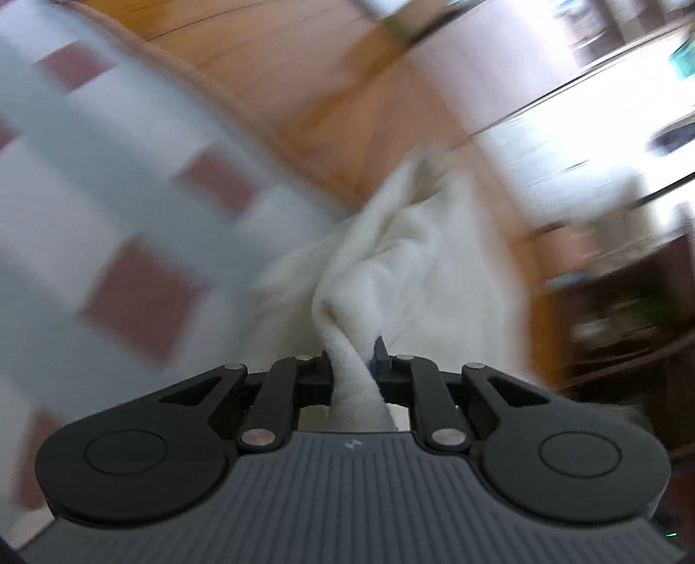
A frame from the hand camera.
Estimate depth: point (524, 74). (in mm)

916mm

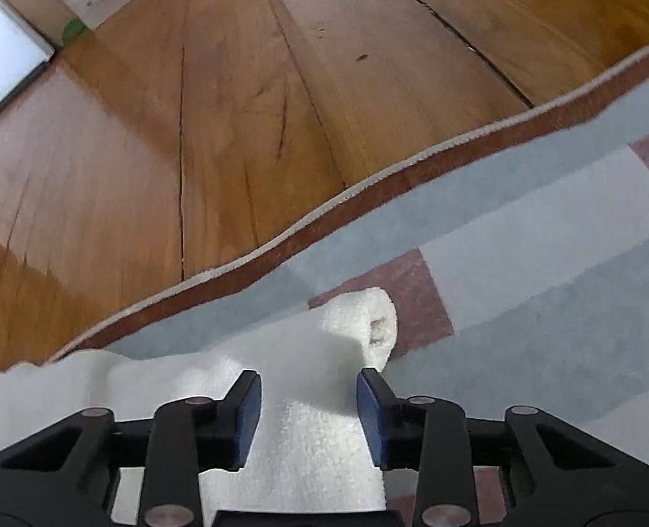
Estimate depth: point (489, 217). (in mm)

231mm

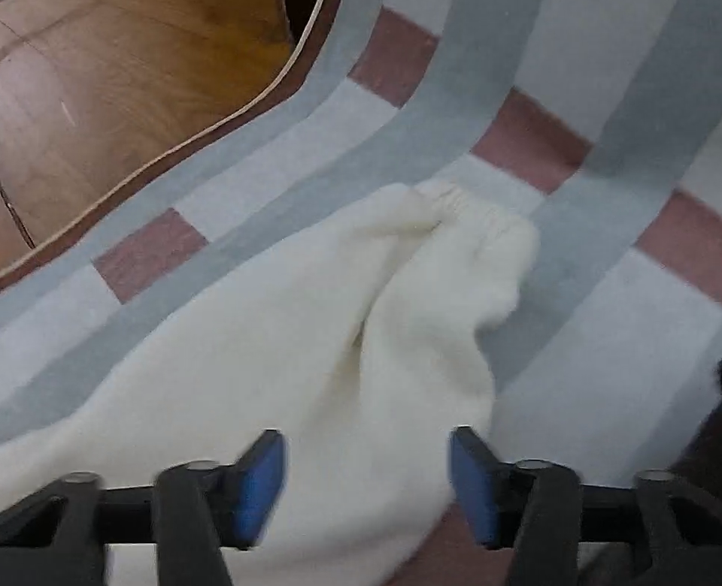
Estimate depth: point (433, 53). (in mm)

389mm

